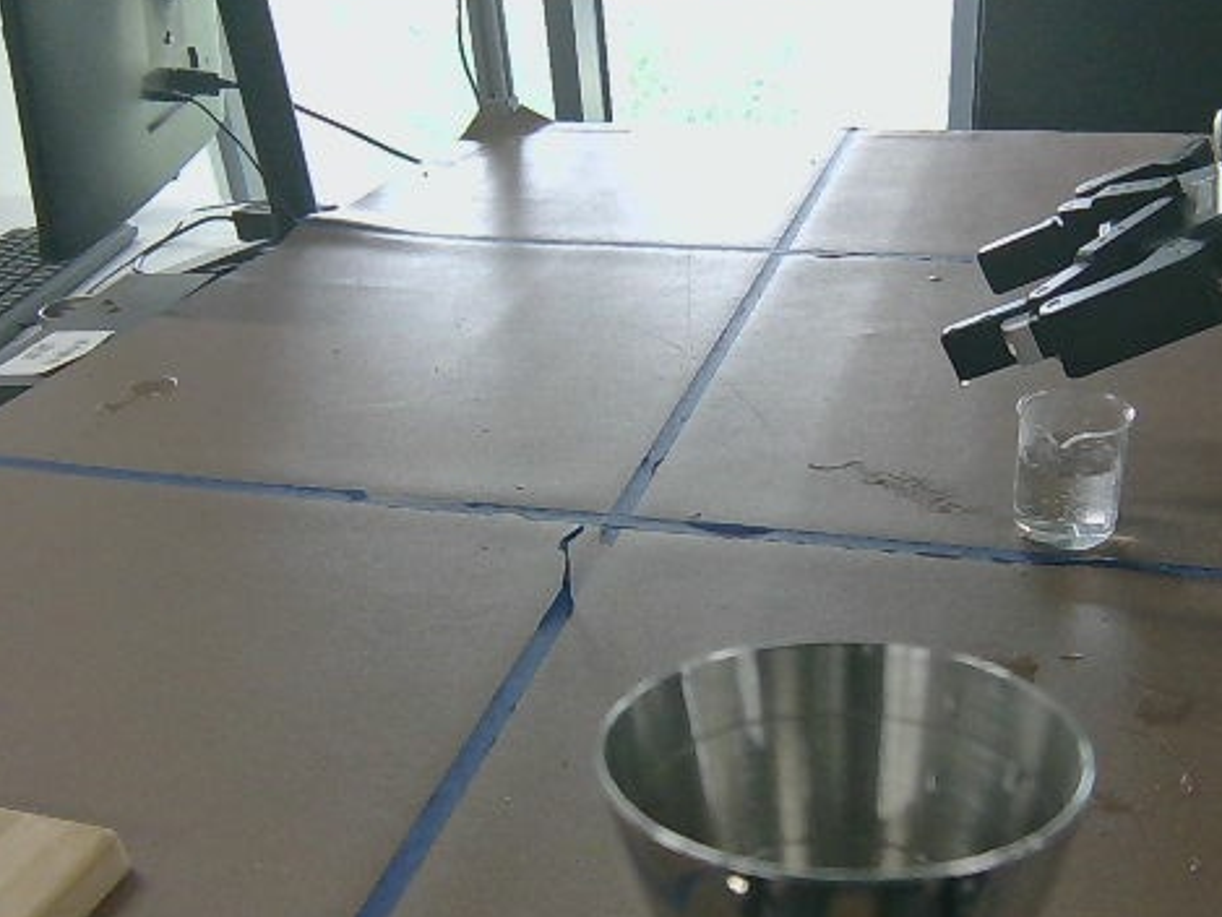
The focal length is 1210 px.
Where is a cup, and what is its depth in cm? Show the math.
Position in the image: (1074, 433)
Opposite edges: (1017, 461), (1120, 476)
Apparent size = √((1120 − 1017)² + (476 − 461)²) = 104 px
Actual size ≈ 4.4 cm
Distance from the camera = focal length × actual size / apparent size = 1210 × 4.4 / 104 = 51.2 cm
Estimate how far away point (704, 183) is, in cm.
108.2
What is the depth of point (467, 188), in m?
1.09
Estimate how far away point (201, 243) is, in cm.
119.0
